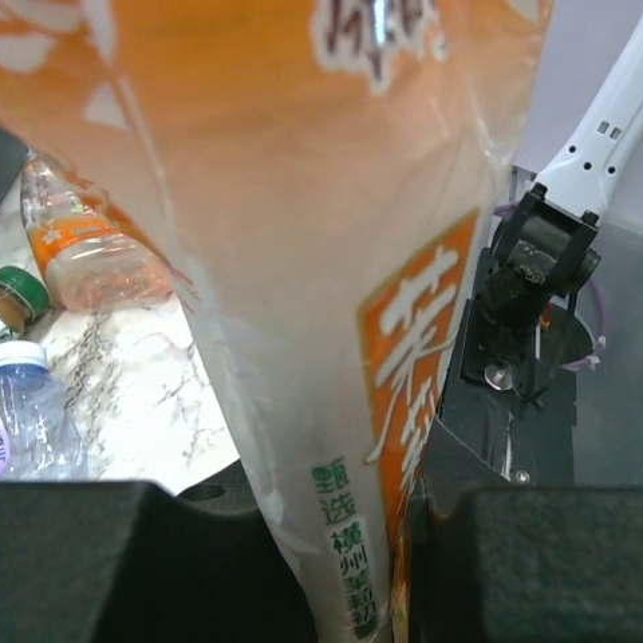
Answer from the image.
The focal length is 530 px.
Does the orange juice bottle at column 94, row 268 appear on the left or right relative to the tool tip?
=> Left
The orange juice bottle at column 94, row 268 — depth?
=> 39.6cm
